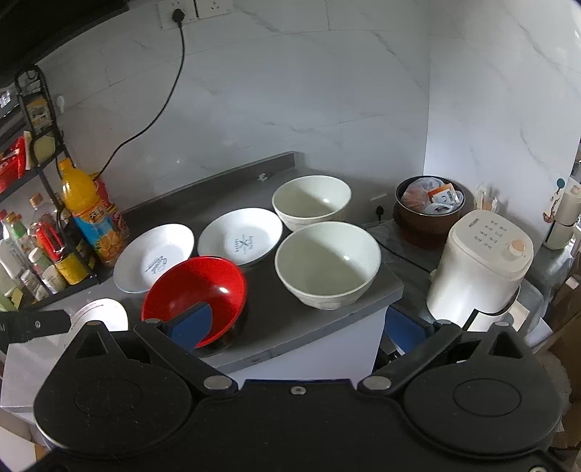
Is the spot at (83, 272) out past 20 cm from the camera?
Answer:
Yes
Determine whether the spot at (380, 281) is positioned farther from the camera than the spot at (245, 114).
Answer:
No
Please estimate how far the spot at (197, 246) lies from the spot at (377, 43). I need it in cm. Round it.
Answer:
Approx. 76 cm
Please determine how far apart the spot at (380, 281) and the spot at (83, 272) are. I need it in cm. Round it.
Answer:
Approx. 65 cm
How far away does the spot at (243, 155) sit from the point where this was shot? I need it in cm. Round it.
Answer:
Approx. 71 cm
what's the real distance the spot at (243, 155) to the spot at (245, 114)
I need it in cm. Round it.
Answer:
Approx. 12 cm
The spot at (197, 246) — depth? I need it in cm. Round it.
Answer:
Approx. 56 cm
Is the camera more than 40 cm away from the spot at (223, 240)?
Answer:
Yes
